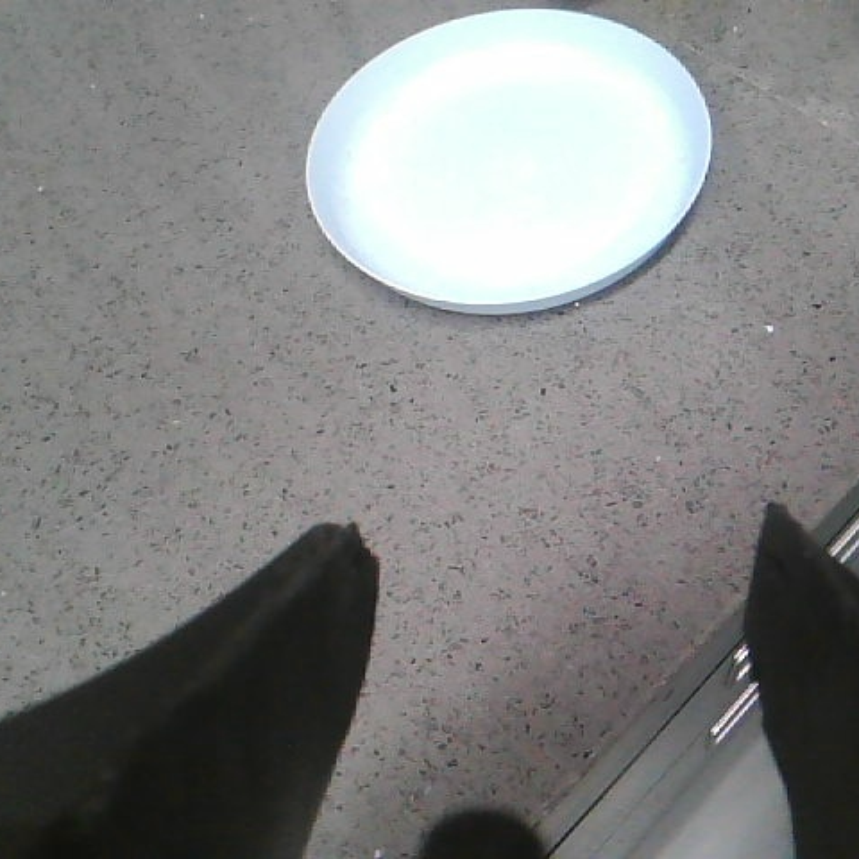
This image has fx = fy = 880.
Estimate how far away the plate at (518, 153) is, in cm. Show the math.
Real span: about 18.1 cm
Edges: (308, 161), (707, 161)
Span in pixels = 707 - 308 = 399 px
Depth = focal length * real span / span in pixels = 880 * 18.1 / 399 = 39.9 cm
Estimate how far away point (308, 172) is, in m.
0.40
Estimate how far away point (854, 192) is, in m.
0.39
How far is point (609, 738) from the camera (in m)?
0.28
